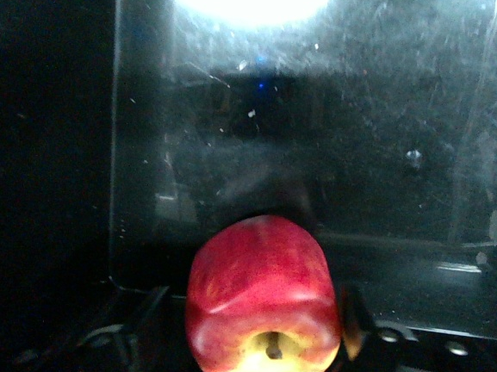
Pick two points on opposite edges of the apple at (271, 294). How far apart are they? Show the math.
Real span ≈ 6.1 cm
Edge pixels: (187, 294), (335, 294)
Span in the image = 335 - 187 = 148 px
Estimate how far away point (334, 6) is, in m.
0.15
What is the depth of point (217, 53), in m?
0.16
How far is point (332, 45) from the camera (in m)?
0.16
